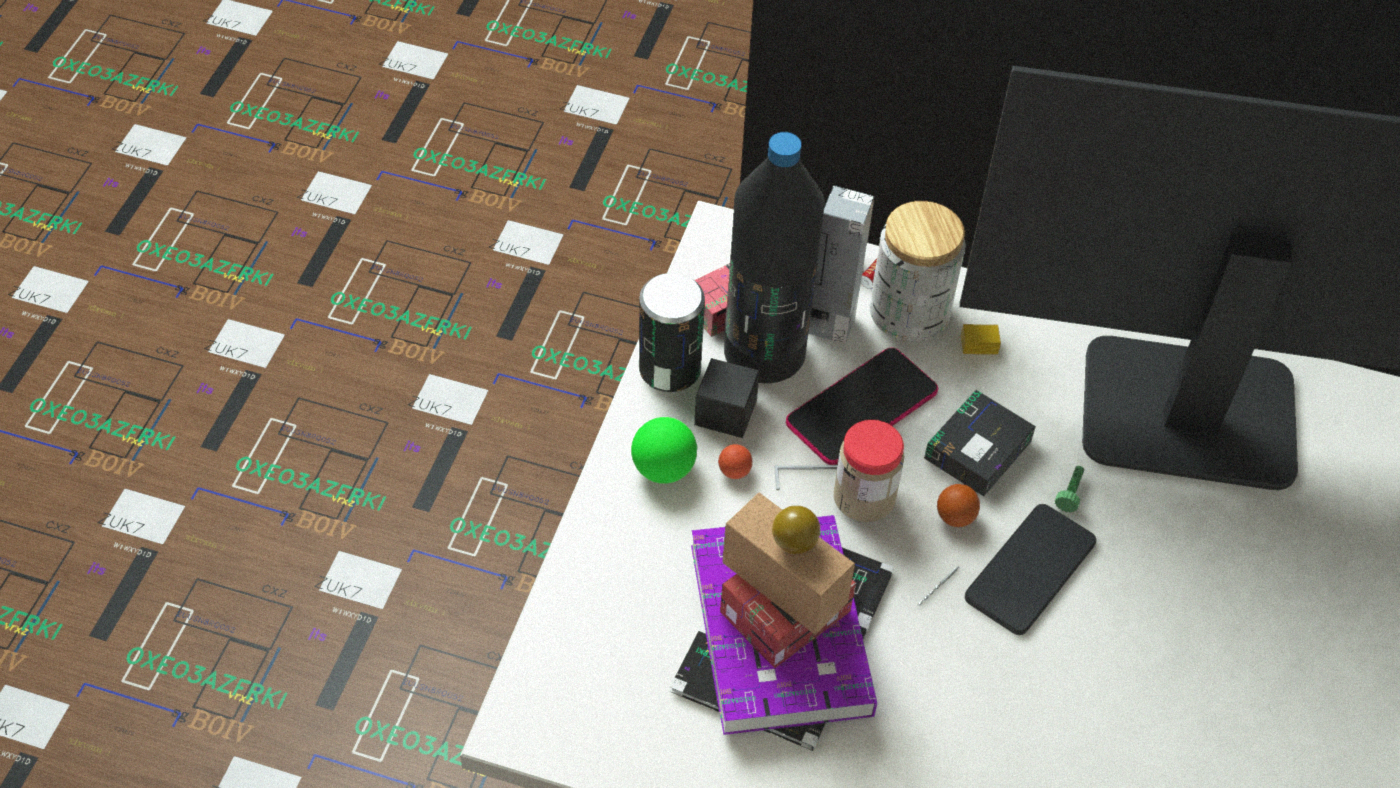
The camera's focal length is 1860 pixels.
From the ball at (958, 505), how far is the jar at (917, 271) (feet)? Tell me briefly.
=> Estimated: 0.8 feet.
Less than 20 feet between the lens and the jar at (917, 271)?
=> Yes.
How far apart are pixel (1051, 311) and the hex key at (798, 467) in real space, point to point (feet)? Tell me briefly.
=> Just about 1.0 feet.
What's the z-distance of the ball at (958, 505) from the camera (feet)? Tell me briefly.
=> Close to 6.0 feet.
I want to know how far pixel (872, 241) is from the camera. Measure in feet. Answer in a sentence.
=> I'd estimate 8.0 feet.
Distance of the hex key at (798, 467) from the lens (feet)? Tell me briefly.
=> 6.2 feet from the camera.
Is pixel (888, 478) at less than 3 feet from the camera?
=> No.
